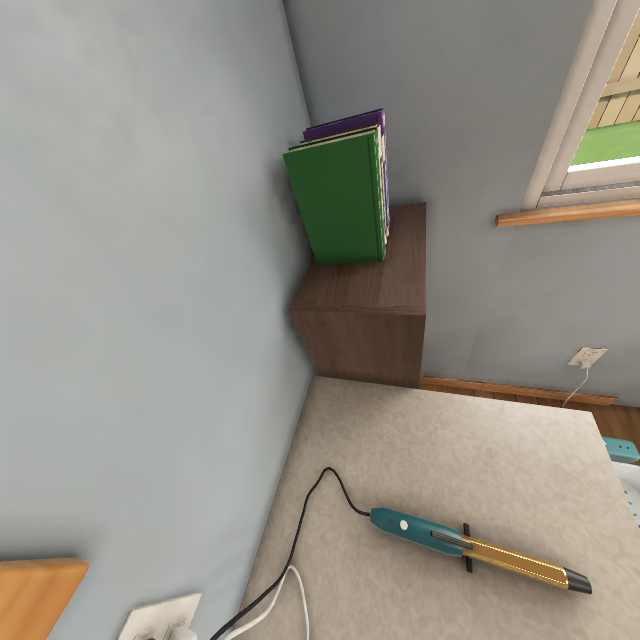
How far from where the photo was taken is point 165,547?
0.922 ft

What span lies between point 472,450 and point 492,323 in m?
0.634

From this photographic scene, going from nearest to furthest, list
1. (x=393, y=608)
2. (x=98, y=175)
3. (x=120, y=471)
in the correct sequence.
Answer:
(x=98, y=175)
(x=120, y=471)
(x=393, y=608)

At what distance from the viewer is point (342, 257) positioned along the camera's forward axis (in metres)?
0.543

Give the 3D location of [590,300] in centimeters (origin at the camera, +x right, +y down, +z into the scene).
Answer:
(84.3, -6.1, 75.8)

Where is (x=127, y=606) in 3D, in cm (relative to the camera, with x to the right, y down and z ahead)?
(-19.3, 28.8, 24.5)

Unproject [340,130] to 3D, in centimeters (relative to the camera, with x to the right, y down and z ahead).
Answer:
(4.0, -36.6, 47.0)

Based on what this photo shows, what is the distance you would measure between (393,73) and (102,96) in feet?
1.780

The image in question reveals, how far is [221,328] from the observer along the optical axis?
34.9 cm

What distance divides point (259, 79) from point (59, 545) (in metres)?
0.630

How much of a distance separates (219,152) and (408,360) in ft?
1.611

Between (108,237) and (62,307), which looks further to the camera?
(108,237)

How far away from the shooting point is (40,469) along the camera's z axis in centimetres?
18.3

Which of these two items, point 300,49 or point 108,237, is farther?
point 300,49

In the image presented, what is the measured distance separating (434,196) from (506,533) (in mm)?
722

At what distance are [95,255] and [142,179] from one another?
0.302 feet

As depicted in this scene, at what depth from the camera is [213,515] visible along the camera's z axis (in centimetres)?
34.9

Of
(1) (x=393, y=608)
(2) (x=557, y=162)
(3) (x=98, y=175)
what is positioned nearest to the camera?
(3) (x=98, y=175)

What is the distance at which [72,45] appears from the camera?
0.190 meters

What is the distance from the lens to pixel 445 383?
1.327 metres

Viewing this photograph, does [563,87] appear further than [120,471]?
Yes

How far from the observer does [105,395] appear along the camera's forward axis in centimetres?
22.0

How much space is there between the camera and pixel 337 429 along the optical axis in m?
0.562
